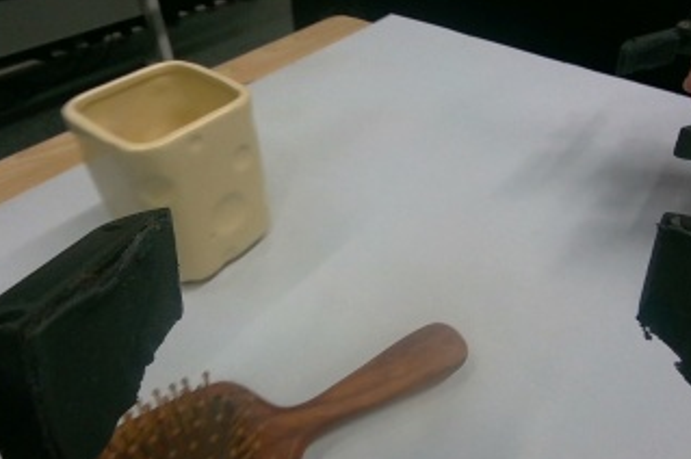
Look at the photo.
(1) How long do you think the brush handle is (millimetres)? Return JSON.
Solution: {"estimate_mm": 102}
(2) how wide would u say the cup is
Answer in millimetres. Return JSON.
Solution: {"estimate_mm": 97}
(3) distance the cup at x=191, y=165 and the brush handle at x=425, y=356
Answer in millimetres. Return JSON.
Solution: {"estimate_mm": 161}
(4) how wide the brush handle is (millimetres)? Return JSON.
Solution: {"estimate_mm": 22}
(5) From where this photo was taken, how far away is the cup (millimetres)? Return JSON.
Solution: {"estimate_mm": 251}
